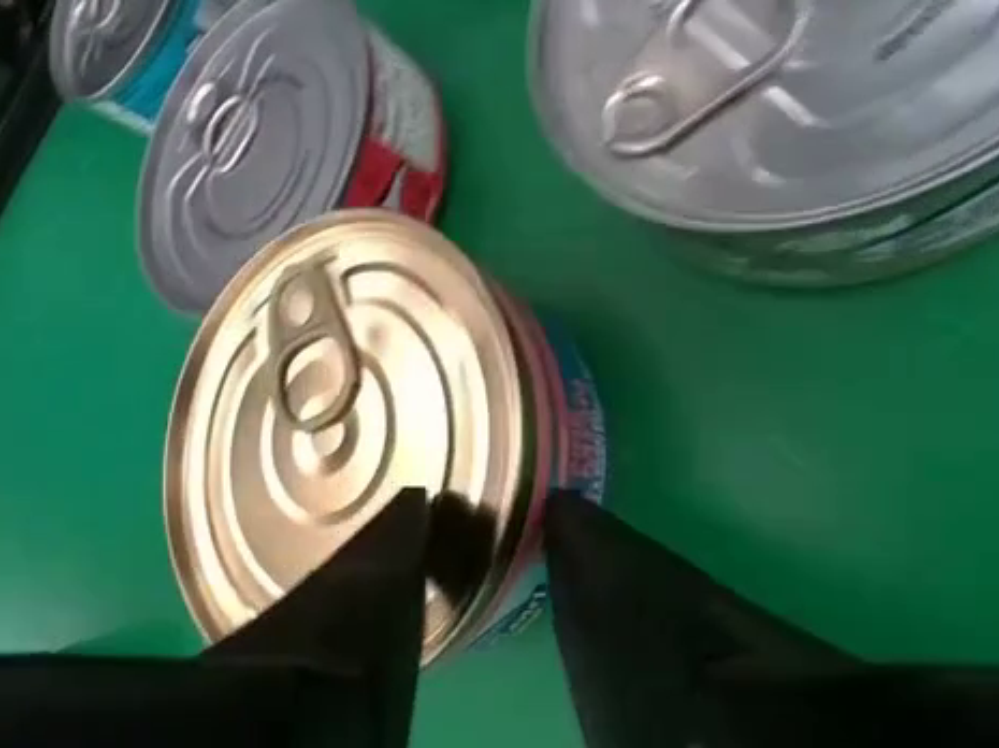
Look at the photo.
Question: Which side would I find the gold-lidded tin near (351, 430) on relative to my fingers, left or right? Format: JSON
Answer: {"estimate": "left"}

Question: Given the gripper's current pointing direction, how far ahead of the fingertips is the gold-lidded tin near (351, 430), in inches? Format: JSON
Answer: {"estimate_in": 0.3}

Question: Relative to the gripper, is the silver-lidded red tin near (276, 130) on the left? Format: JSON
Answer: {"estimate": true}

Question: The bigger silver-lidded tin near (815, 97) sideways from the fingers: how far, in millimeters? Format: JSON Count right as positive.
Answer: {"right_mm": 41}

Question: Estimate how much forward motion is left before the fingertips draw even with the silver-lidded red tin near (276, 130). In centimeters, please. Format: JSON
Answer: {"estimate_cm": 7.4}

